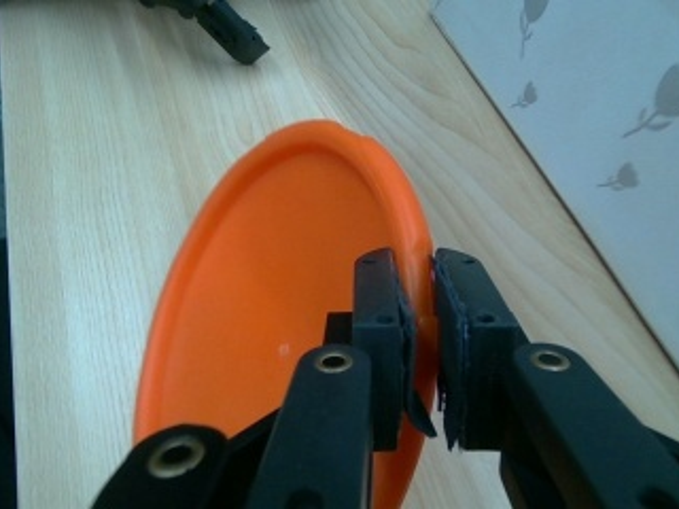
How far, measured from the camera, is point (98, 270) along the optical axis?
0.754ft

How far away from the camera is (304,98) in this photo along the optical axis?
0.294 meters

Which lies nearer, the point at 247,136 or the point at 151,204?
the point at 151,204

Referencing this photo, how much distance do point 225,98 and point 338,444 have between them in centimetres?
27.4

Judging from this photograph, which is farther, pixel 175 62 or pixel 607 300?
pixel 175 62

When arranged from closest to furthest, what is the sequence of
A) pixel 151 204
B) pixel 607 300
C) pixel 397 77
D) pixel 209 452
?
pixel 209 452
pixel 607 300
pixel 151 204
pixel 397 77

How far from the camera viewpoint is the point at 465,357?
3.08 inches

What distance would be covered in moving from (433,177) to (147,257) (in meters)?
0.157

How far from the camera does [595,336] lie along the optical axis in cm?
20.9

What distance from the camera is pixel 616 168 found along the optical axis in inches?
7.90

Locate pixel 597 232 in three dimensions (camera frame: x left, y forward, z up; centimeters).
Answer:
(-13.1, 22.4, 1.1)

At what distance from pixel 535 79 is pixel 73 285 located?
25.4 cm

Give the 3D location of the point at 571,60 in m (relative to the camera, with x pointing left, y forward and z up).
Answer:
(-0.110, 0.209, 0.092)

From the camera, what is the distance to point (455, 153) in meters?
0.269

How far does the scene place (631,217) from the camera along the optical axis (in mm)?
199

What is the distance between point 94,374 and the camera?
0.669ft

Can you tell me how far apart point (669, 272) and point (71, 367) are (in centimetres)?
25.9

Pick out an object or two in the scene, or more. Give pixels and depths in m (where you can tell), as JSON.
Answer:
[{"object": "plate", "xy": [279, 319]}, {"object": "white cloth bin", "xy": [650, 160], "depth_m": 0.181}]
